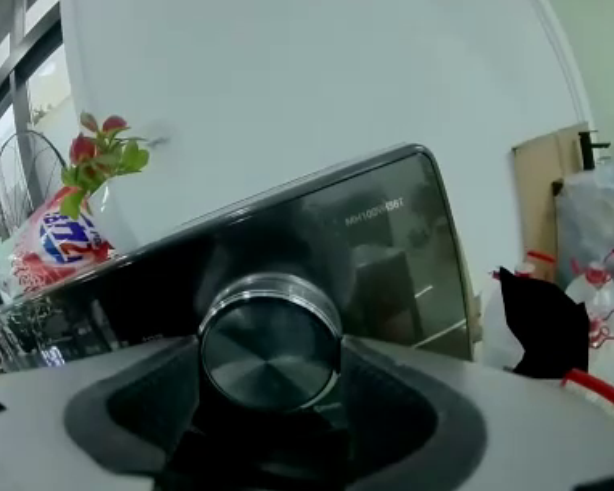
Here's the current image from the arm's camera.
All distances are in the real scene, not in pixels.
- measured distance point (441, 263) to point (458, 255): 1.1 centimeters.
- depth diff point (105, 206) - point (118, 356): 12.2 centimeters.
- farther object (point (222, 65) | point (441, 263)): Point (222, 65).
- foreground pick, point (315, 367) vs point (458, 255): Point (315, 367).
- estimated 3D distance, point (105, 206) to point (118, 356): 19.2 centimeters.
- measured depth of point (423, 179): 10.9 centimeters.
